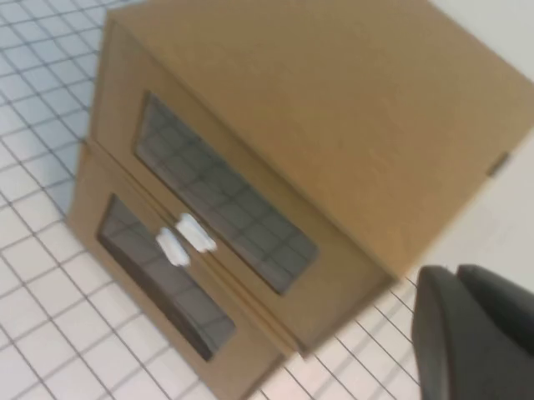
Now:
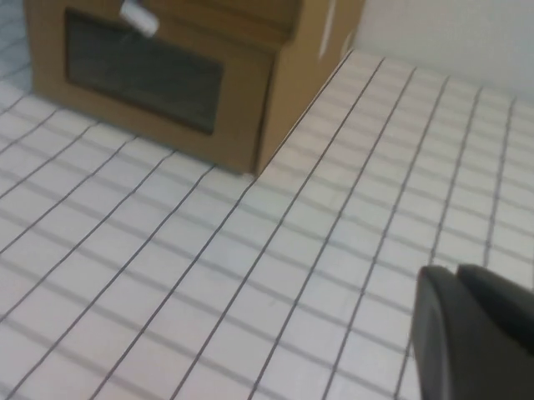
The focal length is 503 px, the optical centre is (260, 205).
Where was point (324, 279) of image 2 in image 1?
out of view
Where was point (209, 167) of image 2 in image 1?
[195, 381]
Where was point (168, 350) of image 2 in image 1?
out of view
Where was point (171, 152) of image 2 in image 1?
[167, 346]
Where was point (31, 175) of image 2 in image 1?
[23, 338]
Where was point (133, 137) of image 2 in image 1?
[139, 313]
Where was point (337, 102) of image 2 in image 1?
[357, 321]
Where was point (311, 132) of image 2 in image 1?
[315, 358]
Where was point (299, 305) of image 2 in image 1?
out of view
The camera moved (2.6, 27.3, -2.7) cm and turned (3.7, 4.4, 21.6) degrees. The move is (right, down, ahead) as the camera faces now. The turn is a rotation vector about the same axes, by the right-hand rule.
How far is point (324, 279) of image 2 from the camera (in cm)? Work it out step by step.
Same point in image 1: out of view, so can't triangulate
Depth by eye ≈ 44.1 cm
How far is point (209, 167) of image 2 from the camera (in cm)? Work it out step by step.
Same point in image 1: (195, 381)
Lens distortion: small
Without the rotation = (195, 381) rotated by (-3.7, -4.4, -21.6) degrees = (232, 439)
Shift in y = 439 - 167 = 272 px
Pixels from centre = 439 - 205 = 234 px
Depth = (focal length · move down - pixels from centre · move ahead) / shift = (503 · 27.3 - 234 · (-2.7)) / 272 = (13731.9 - (-631.8)) / 272 = 14363.7 / 272 = 52.8 cm
